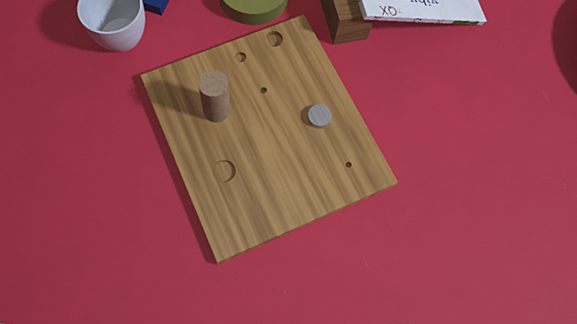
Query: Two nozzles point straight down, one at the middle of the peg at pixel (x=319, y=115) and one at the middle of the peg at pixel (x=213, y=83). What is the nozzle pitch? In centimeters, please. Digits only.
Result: 8.9
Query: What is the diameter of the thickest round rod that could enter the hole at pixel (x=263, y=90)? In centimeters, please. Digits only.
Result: 0.6
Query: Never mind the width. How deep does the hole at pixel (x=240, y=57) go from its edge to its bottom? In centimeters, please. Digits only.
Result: 0.4
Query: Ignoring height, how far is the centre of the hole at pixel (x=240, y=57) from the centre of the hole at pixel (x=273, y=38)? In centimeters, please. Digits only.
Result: 3.6
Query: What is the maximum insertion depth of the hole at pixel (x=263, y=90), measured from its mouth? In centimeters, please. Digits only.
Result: 0.5
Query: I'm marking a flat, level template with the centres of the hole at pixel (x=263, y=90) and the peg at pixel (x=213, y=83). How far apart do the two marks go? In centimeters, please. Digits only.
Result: 4.5
